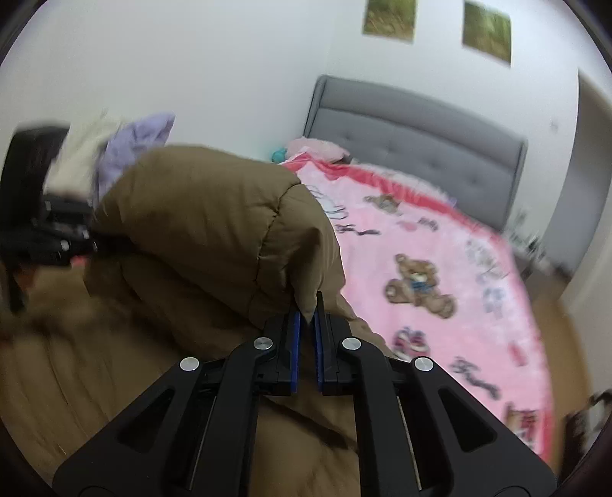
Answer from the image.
Range to the jacket near (199,222)? Round it. -> about 10 cm
Range to point (488,193)? Round it. -> about 115 cm
Range to point (257,190)? Round it. -> about 10 cm
